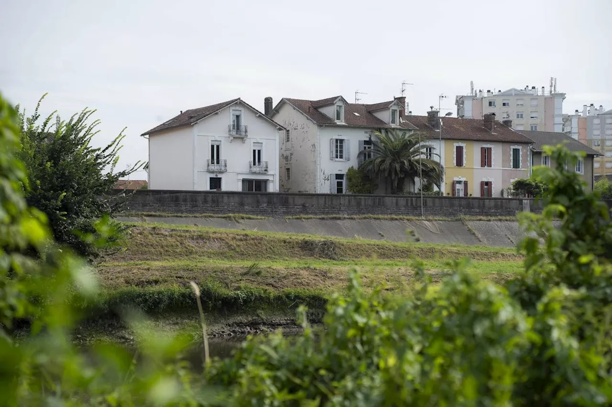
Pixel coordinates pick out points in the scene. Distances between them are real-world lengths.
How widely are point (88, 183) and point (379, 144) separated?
3429cm

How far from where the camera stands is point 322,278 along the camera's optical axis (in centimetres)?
2142

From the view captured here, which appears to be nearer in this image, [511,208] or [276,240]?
[276,240]

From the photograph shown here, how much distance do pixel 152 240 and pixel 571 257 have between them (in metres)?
22.7

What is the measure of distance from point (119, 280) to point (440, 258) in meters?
14.7

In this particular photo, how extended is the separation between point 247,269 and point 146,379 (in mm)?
18285

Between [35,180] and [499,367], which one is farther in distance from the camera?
[35,180]

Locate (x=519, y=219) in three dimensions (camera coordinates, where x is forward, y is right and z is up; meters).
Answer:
(4.25, 1.25, -0.09)

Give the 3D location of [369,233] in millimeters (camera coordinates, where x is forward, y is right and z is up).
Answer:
(35469, 3112, -1457)

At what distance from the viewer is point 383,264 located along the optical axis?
25547 mm

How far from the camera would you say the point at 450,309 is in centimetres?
352

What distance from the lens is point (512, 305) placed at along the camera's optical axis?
3.06 metres

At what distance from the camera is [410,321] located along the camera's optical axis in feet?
11.3

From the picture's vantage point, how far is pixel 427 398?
2869 millimetres

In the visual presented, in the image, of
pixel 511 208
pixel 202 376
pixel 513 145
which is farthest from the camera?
pixel 513 145

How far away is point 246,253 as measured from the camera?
86.9 feet

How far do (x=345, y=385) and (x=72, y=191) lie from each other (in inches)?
568

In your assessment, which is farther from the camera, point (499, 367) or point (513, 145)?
point (513, 145)

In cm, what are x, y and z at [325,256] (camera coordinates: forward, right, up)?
(2719, 72, -197)

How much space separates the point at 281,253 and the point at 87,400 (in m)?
18.2

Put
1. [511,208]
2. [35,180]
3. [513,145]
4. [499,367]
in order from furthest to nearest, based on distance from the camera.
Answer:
[513,145]
[511,208]
[35,180]
[499,367]

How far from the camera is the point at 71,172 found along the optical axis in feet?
54.6

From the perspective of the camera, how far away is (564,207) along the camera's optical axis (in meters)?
4.21
